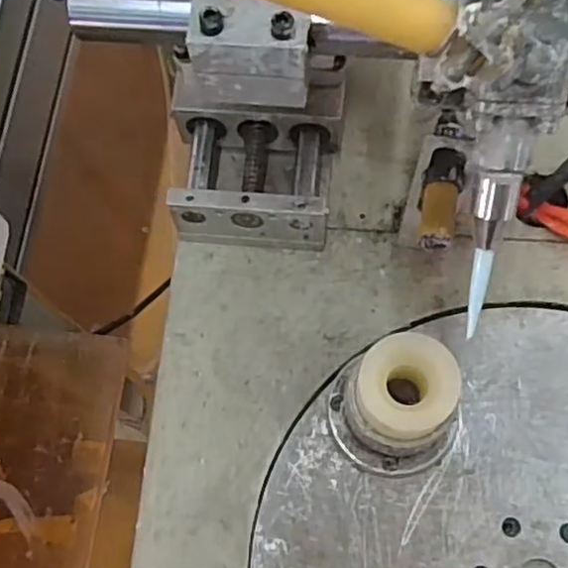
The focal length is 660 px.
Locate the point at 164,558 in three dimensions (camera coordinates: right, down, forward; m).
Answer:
(-0.074, 0.170, 0.393)

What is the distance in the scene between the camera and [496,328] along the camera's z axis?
1.451 ft

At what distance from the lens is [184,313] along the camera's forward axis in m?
0.452

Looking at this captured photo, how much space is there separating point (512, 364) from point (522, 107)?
9.51 inches

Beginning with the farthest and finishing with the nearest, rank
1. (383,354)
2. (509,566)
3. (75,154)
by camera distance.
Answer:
(75,154)
(509,566)
(383,354)

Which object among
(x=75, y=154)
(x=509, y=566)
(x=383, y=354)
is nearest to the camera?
(x=383, y=354)

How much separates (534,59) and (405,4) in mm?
43

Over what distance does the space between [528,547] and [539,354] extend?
0.406 ft

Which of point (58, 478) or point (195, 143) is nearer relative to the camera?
point (58, 478)

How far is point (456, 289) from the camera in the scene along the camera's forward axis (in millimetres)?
452

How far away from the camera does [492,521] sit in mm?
396

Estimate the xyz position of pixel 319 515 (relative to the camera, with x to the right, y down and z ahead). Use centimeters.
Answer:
(2.2, 14.6, 40.2)

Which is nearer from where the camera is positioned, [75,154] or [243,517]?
[243,517]

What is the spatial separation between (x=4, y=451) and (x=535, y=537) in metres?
0.320

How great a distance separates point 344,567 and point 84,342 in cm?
20.7

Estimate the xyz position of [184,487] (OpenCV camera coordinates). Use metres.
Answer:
(-0.063, 0.130, 0.409)

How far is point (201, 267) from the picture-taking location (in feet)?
1.521

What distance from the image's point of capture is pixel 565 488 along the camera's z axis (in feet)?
1.320

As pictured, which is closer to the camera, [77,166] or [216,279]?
[216,279]

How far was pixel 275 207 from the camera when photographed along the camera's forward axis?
0.420m

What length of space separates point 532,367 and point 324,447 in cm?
14.6

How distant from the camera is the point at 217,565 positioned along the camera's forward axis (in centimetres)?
39.1

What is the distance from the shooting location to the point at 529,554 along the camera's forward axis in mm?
389
